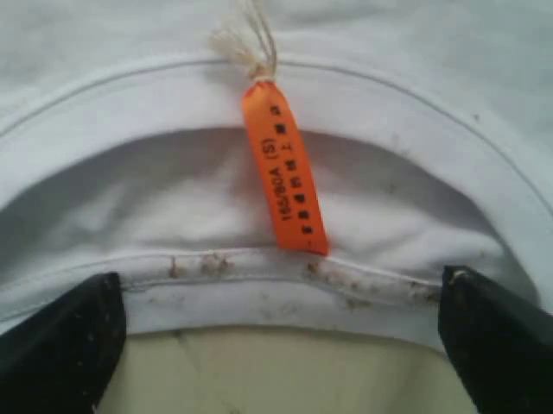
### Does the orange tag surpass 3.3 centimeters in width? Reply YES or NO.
NO

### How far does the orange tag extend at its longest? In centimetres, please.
~4.8 centimeters

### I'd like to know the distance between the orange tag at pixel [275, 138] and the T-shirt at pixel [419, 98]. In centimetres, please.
~4.8 centimeters

